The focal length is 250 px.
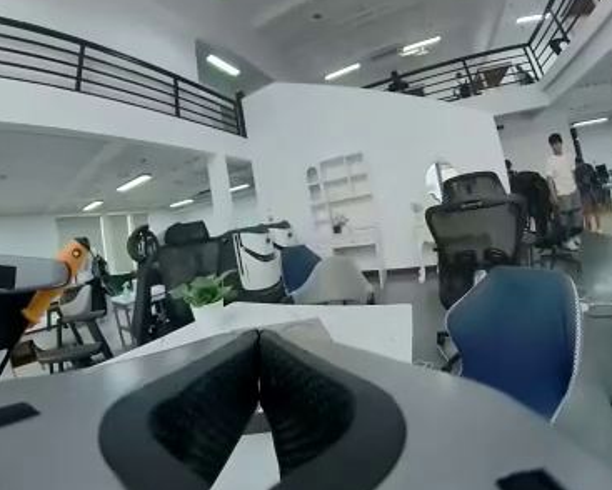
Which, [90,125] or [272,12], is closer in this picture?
[90,125]

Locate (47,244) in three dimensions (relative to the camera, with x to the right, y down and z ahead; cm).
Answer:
(-684.1, 20.7, 467.1)

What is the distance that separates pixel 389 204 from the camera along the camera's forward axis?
11.502 ft

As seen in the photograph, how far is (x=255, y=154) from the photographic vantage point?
170.12 inches

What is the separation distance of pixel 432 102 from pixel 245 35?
458.4 cm

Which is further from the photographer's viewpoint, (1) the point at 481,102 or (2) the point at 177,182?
(2) the point at 177,182

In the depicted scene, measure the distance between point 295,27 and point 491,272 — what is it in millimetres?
6937

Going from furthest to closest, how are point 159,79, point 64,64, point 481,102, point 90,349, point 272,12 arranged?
point 272,12 > point 481,102 > point 159,79 > point 64,64 > point 90,349

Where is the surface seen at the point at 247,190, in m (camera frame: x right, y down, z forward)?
(-1.412, -1.318, 5.903)

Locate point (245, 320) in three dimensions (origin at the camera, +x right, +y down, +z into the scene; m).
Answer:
(-0.198, 0.262, 0.831)

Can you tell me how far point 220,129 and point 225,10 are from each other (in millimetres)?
3211

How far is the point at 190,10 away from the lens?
3.210 meters

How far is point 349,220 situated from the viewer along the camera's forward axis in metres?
3.778

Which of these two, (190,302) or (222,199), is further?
(222,199)

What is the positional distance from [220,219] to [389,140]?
2.806 meters

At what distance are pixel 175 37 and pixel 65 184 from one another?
139.17 inches

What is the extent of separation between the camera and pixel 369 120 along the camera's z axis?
11.310 feet

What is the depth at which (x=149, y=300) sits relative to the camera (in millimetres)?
876

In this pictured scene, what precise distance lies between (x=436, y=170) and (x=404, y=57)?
5.474 m

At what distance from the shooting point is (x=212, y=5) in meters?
3.599

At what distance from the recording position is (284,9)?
168.92 inches

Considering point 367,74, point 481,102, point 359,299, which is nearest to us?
point 359,299

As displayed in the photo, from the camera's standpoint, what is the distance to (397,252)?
11.682 feet
